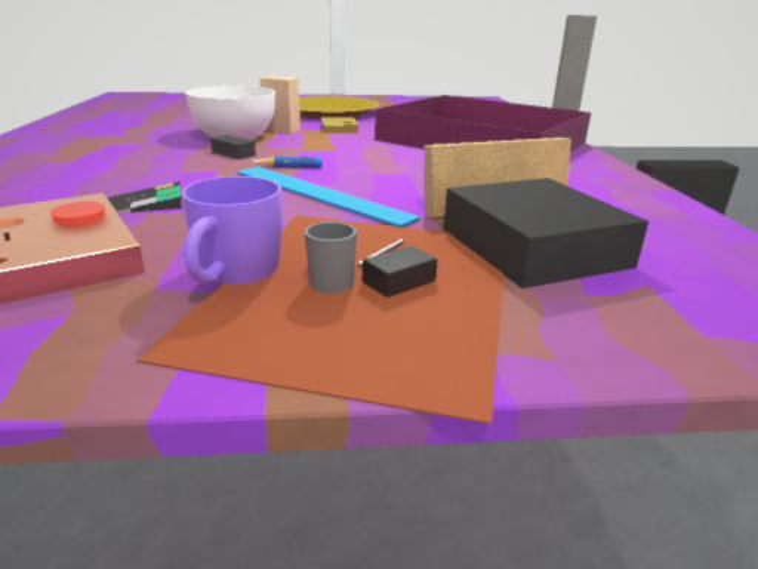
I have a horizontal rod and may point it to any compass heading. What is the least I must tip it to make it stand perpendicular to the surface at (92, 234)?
Approximately 90°.
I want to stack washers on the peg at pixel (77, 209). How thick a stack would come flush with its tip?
Approximately 0.007 m.
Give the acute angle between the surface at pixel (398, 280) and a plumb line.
Approximately 0°.
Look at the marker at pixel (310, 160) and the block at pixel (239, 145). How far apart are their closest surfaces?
Approximately 0.045 m.
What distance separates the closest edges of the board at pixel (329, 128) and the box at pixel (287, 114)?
Approximately 0.041 m.
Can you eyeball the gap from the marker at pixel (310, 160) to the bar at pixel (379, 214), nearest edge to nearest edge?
Approximately 0.014 m.
